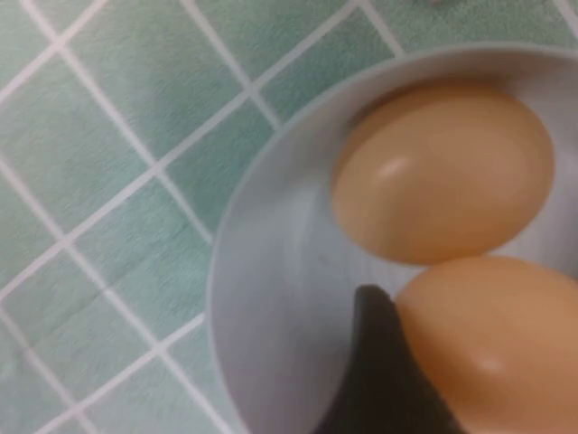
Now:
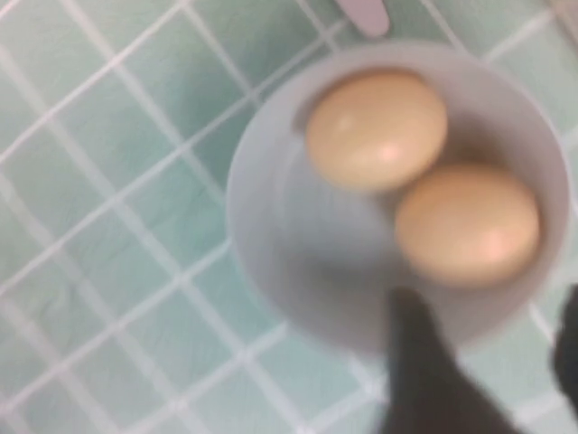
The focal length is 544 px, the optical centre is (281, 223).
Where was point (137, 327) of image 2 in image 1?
[104, 411]
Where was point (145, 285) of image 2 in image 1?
[113, 355]
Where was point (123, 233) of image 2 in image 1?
[81, 284]
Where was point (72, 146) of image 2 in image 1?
[8, 163]
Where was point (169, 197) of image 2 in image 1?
[141, 236]
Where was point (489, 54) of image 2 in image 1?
out of view
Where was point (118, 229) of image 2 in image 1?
[74, 278]
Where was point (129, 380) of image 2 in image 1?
out of view
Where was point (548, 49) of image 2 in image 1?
out of view
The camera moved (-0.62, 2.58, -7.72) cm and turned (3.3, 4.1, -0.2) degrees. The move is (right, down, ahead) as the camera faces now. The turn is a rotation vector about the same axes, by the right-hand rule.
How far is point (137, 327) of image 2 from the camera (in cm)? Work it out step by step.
Match in image 1: (104, 411)
Lens distortion: small
Corrected for the turn = (104, 411) rotated by (-3.3, -4.1, 0.2) degrees = (55, 452)
Parallax in y = 452 - 327 = 125 px
Pixels from centre = 452 - 223 = 229 px
Depth = (focal length * move down - pixels from centre * move ahead) / parallax = (544 * 2.58 - 229 * (-7.72)) / 125 = (1403.52 - (-1767.88)) / 125 = 3171.4 / 125 = 25.4 cm
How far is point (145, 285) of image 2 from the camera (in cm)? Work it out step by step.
Match in image 1: (113, 355)
Lens distortion: small
Corrected for the turn = (113, 355) rotated by (-3.3, -4.1, 0.2) degrees = (66, 392)
Parallax in y = 392 - 285 = 107 px
Pixels from centre = 392 - 223 = 169 px
Depth = (focal length * move down - pixels from centre * move ahead) / parallax = (544 * 2.58 - 169 * (-7.72)) / 107 = (1403.52 - (-1304.68)) / 107 = 2708.2 / 107 = 25.3 cm
